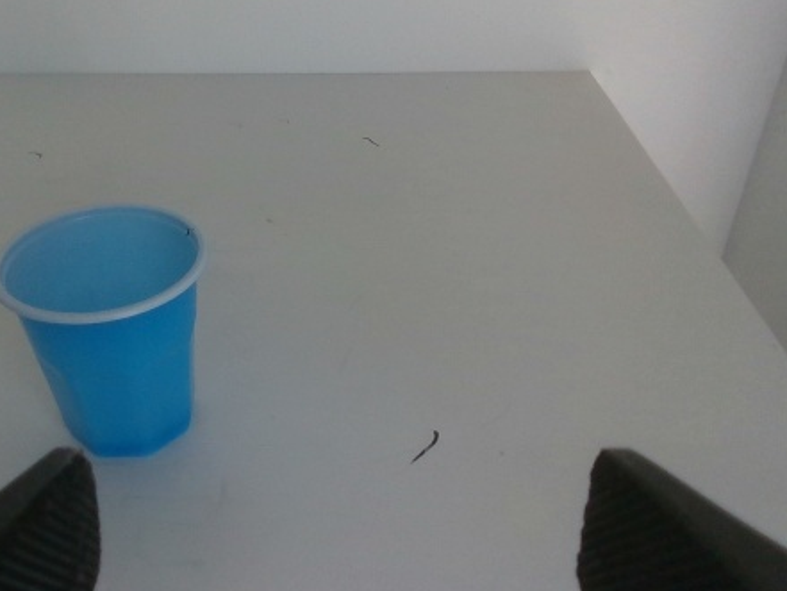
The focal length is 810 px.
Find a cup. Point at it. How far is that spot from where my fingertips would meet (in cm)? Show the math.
Where the fingertips would meet: at (346, 501), depth ≈ 11.9 cm
Cup: at (97, 272), depth ≈ 31.9 cm
Forward = object depth - fingertip depth = 31.9 - 11.9 = 20.0 cm
Right of the fingertips ≈ -8.7 cm
Down from the fingertips ≈ -3.7 cm
Distance = √(forward² + right² + down²) = √(20.0² + (-8.7)² + (-3.7)²) = 22.1 cm
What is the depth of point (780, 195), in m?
0.63
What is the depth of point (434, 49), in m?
0.62
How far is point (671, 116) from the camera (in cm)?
65.7
